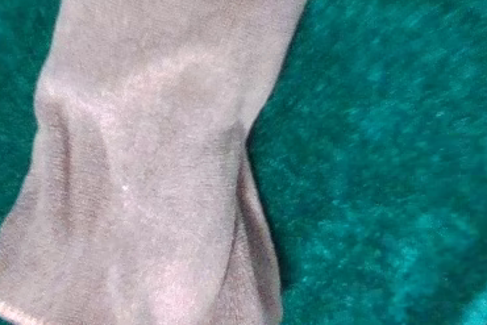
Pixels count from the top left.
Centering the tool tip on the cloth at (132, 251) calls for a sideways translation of 2 cm left.
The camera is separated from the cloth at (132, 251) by 28 cm.
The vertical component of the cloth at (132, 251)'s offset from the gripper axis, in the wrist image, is 10 cm down.
